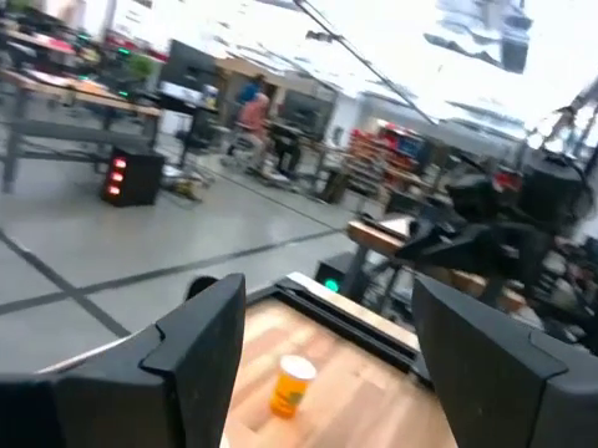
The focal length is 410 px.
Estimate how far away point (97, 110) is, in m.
3.940
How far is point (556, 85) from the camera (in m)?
4.301
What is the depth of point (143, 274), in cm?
258.6
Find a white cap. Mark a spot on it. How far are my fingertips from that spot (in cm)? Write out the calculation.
Where the fingertips would meet: at (335, 298), depth ≈ 11.0 cm
White cap: at (297, 366), depth ≈ 52.0 cm
Forward = object depth − fingertip depth = 52.0 − 11.0 = 41.0 cm
Right of the fingertips ≈ -1.1 cm
Down from the fingertips ≈ 16.0 cm
Total distance = √(forward² + right² + down²) = √(41.0² + (-1.1)² + 16.0²) = 44.0 cm
